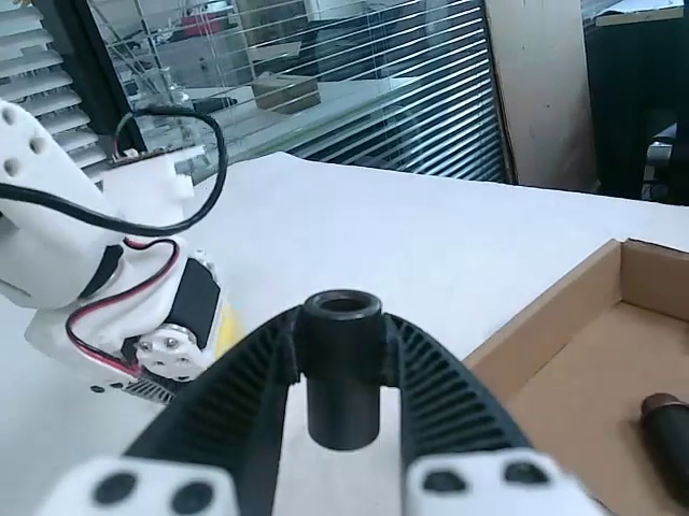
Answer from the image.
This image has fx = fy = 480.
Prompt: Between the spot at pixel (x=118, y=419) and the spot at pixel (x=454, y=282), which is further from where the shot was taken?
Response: spot at pixel (x=454, y=282)

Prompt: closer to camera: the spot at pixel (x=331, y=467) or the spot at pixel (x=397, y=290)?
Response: spot at pixel (x=331, y=467)

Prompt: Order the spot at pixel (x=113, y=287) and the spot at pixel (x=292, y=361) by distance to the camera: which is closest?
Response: spot at pixel (x=292, y=361)

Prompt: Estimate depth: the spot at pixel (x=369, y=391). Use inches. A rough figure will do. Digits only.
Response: 5

